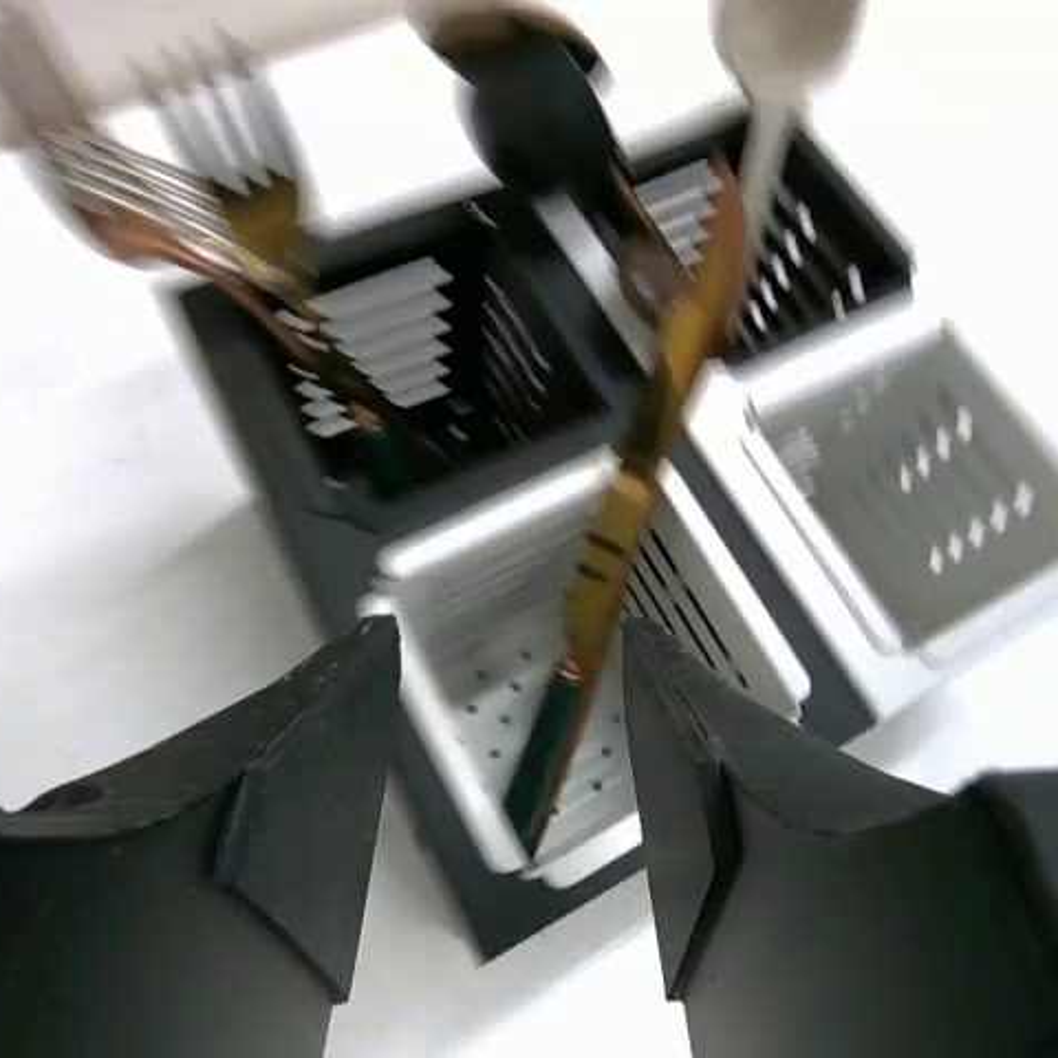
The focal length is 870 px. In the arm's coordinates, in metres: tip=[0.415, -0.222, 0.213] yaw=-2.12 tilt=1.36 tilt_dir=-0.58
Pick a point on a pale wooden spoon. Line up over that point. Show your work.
Pale wooden spoon: pixel (785, 45)
Going straight down, the gripper lands at: (459, 813)
Offset right in the picture ≈ 0.088 m
Offset up in the picture ≈ 0.206 m
Picture right, in the arm's axes = (cos(yaw), sin(yaw)) = (cos(-2.12), sin(-2.12)) = (-0.522, -0.853)
Picture up, in the arm's axes = (-sin(yaw), cos(yaw)) = (0.853, -0.522)
Move = offset right × picture right + offset up × picture up = 0.088 × (-0.522, -0.853) + 0.206 × (0.853, -0.522) = (0.130, -0.183) m
New position = tip + move = (0.415, -0.222) + (0.130, -0.183) = (0.545, -0.405) m
Distance to move = √(0.130² + (-0.183)²) = 0.224 m
Already lined up (within 0.02 m)? 0.224 ≥ 0.02, so no
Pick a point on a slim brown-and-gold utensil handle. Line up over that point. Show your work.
Slim brown-and-gold utensil handle: pixel (598, 552)
Going straight down, the gripper lands at: (459, 813)
Offset right in the picture ≈ 0.030 m
Offset up in the picture ≈ 0.047 m
Picture right, in the arm's axes = (cos(yaw), sin(yaw)) = (cos(-2.12), sin(-2.12)) = (-0.522, -0.853)
Picture up, in the arm's axes = (-sin(yaw), cos(yaw)) = (0.853, -0.522)
Move = offset right × picture right + offset up × picture up = 0.030 × (-0.522, -0.853) + 0.047 × (0.853, -0.522) = (0.024, -0.050) m
New position = tip + move = (0.415, -0.222) + (0.024, -0.050) = (0.439, -0.272) m
Distance to move = √(0.024² + (-0.050)²) = 0.055 m
Already lined up (within 0.02 m)? 0.055 ≥ 0.02, so no
